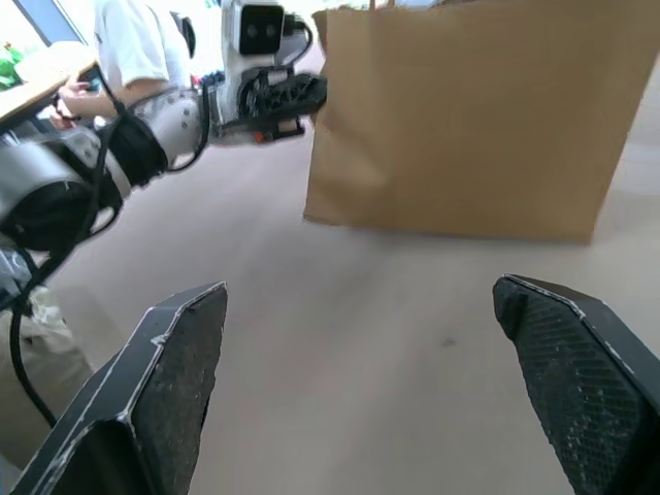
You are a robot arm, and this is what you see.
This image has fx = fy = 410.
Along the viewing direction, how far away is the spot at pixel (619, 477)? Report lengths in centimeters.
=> The camera is 6.1 centimeters from the spot at pixel (619, 477).
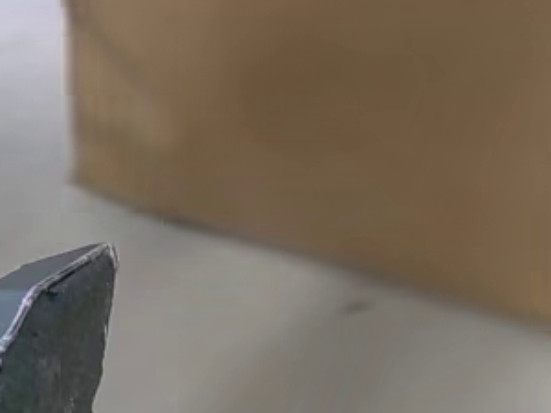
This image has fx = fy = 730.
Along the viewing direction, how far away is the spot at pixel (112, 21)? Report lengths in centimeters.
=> The camera is 23.7 centimeters from the spot at pixel (112, 21).
